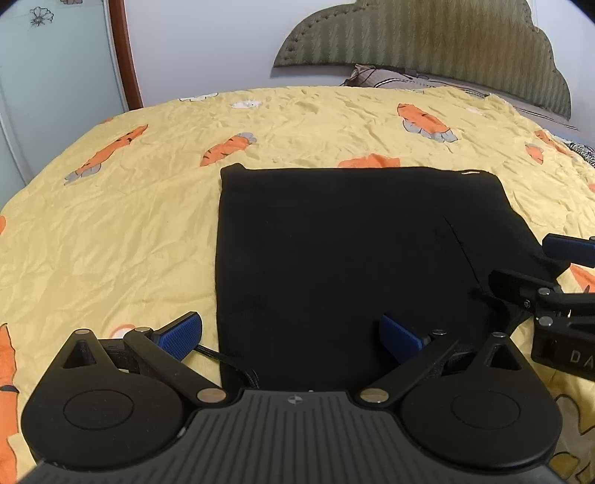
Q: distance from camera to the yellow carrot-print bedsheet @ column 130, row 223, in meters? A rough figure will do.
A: 0.24 meters
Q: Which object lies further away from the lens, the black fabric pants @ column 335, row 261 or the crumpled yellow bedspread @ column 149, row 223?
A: The crumpled yellow bedspread
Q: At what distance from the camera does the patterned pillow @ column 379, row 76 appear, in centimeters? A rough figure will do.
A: 89 centimeters
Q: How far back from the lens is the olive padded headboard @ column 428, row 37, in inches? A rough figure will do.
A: 36 inches
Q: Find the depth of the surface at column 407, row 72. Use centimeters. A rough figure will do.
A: 106 centimeters
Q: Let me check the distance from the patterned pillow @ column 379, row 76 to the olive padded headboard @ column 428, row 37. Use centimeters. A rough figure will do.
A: 47 centimeters
